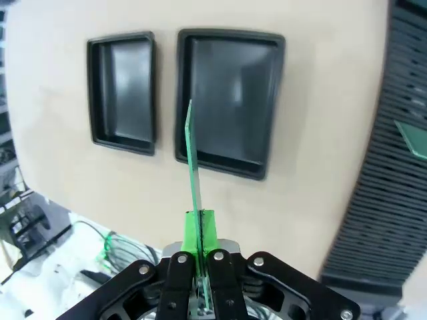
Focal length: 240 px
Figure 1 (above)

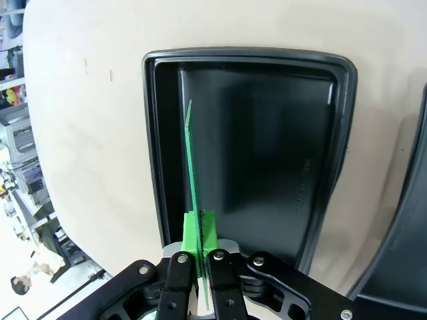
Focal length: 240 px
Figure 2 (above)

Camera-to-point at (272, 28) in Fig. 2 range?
around 13 centimetres
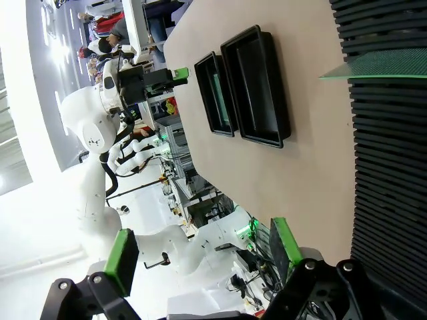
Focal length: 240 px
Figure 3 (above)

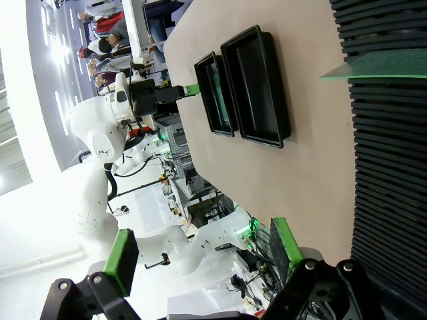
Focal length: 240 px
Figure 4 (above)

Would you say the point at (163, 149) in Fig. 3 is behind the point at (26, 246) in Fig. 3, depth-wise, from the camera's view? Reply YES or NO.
NO
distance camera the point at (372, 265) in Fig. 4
around 25 centimetres
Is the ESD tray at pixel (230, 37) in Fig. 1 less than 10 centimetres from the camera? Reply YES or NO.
NO
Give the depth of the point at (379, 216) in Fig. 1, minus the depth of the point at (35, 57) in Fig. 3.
-282 centimetres
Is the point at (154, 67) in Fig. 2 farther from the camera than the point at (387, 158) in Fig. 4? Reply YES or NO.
NO
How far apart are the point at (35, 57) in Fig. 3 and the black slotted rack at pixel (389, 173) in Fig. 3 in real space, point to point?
around 480 centimetres
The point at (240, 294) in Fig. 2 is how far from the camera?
around 8 centimetres
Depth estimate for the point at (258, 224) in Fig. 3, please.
around 97 centimetres
